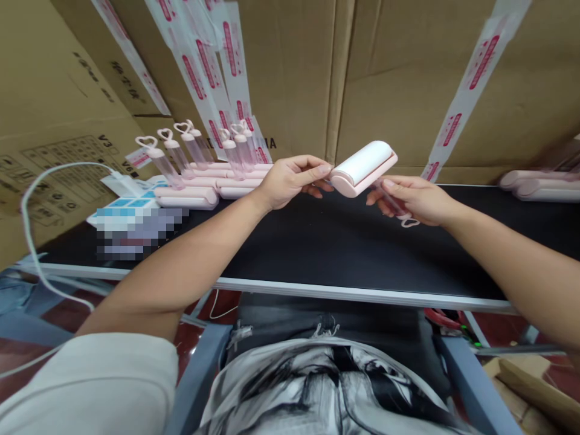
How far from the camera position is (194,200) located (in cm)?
41.0

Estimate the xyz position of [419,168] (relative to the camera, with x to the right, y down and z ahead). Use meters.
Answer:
(0.335, -0.168, 0.469)

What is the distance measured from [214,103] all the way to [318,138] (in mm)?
241

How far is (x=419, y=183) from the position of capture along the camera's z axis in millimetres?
257

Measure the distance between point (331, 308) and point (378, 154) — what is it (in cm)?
44.1

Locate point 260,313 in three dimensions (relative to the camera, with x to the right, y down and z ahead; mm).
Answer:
(-66, 290, 447)

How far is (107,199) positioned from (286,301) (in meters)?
0.511

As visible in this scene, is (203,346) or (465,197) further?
(465,197)

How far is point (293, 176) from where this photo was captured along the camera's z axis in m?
0.256

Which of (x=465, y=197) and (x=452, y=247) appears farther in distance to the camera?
(x=465, y=197)

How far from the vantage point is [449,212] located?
240 millimetres

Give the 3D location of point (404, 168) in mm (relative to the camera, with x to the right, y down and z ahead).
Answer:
(301, -169, 480)

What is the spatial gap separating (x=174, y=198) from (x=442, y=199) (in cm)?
48.1

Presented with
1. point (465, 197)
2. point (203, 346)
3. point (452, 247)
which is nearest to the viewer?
point (452, 247)

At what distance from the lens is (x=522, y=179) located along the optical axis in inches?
16.24

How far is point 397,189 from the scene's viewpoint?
260 mm

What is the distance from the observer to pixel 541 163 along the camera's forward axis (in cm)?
40.4

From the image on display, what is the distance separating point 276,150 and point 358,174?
301 millimetres

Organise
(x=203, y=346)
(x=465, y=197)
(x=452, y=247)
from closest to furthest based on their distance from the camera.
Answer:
(x=452, y=247) → (x=203, y=346) → (x=465, y=197)

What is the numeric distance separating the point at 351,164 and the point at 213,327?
0.505 metres

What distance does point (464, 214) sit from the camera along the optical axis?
237mm

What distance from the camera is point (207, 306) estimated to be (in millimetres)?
960
